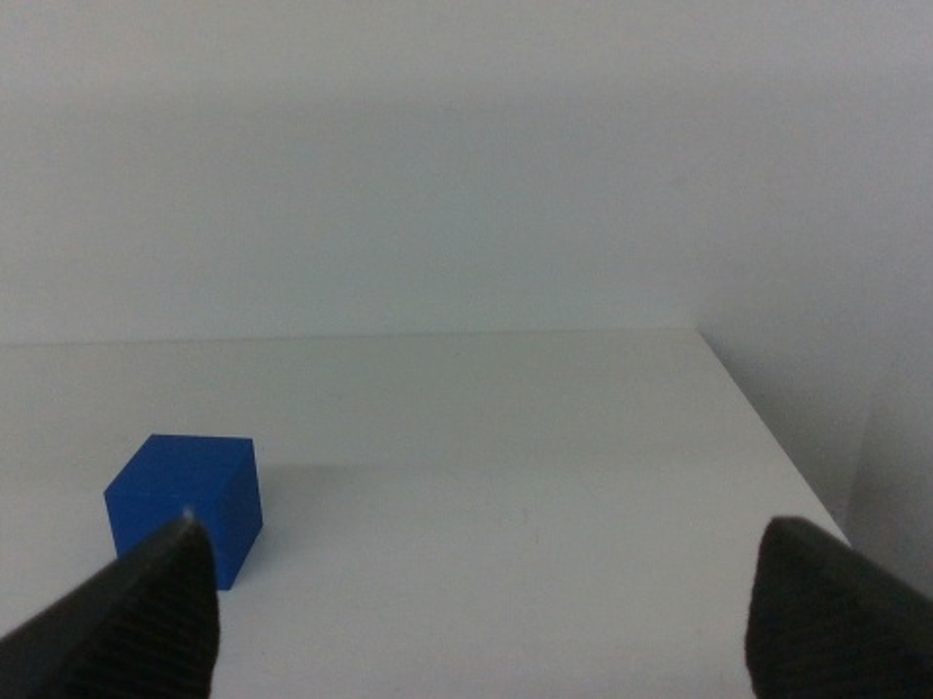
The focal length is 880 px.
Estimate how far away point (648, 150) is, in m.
0.611
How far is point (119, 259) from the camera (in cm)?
63.5
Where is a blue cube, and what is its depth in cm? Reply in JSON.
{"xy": [185, 474], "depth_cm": 39.3}
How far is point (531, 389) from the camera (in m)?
0.580
